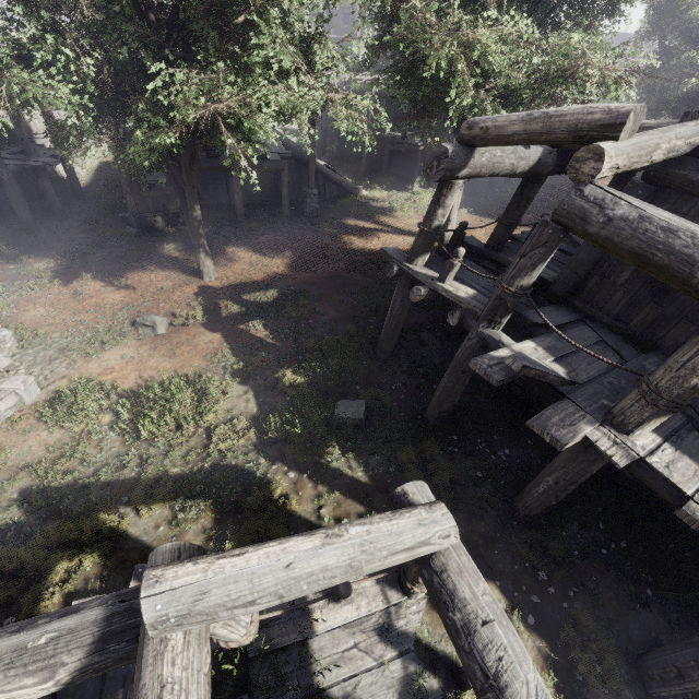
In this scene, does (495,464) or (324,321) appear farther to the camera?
(324,321)

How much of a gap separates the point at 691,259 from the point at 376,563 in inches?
164

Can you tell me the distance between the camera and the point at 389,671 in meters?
4.41

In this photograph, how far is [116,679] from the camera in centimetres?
407

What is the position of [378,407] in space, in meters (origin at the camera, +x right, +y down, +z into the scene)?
(0.65, 1.32, 7.89)

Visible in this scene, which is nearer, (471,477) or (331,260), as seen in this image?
(471,477)

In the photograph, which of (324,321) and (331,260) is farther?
(331,260)

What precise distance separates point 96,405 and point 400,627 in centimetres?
734

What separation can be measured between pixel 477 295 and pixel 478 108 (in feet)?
17.3

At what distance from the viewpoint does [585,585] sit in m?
5.26

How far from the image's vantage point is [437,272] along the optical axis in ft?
23.6

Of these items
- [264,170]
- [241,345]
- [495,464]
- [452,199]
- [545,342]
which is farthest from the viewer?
[264,170]

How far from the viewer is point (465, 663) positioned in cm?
288

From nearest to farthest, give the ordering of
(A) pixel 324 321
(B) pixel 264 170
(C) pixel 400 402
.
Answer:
(C) pixel 400 402 < (A) pixel 324 321 < (B) pixel 264 170

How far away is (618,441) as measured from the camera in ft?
14.0

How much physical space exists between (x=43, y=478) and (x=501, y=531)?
8204mm

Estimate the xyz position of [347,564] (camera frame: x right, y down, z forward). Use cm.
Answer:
(-1, 165, 269)

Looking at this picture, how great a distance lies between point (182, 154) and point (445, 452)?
1006 centimetres

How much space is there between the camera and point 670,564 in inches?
221

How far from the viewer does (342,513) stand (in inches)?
235

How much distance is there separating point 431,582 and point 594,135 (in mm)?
5300

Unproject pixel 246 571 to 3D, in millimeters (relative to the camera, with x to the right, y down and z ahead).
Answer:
(-708, 1524, 2396)

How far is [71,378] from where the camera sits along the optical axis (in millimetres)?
8352
